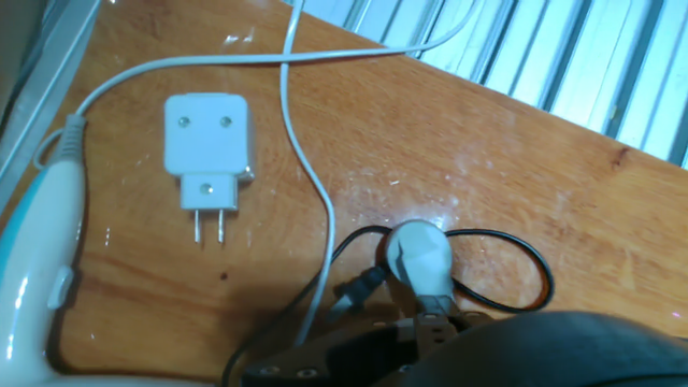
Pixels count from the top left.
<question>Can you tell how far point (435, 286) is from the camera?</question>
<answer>0.248 m</answer>
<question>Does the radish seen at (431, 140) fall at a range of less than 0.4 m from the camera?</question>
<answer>not in the image</answer>
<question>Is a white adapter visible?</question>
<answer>yes</answer>
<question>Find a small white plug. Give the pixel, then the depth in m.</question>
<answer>(418, 258), 0.248 m</answer>
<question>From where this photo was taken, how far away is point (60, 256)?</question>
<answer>0.268 m</answer>
